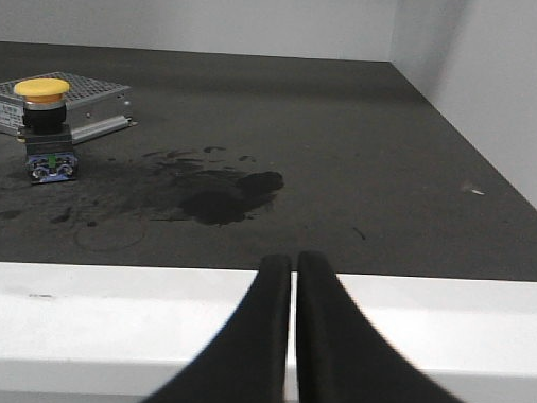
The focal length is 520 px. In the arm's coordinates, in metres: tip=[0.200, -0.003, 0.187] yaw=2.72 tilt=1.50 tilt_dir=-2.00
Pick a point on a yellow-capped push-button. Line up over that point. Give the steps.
Yellow-capped push-button: at (42, 90)
Spot straight below the gripper: below the picture
Gap right in the picture ≈ -0.177 m
Gap up in the picture ≈ 0.276 m
Picture right, in the arm's axes = (cos(yaw), sin(yaw)) = (cos(2.72), sin(2.72)) = (-0.912, 0.409)
Picture up, in the arm's axes = (-sin(yaw), cos(yaw)) = (-0.409, -0.912)
Move = gap right · picture right + gap up · picture up = -0.177 · (-0.912, 0.409) + 0.276 · (-0.409, -0.912) = (0.049, -0.324) m
New position = tip + move = (0.200, -0.003) + (0.049, -0.324) = (0.249, -0.327) m
Length of the move = √(0.049² + (-0.324)²) = 0.328 m
Lined up already (within 0.02 m)? 0.328 ≥ 0.02, so no
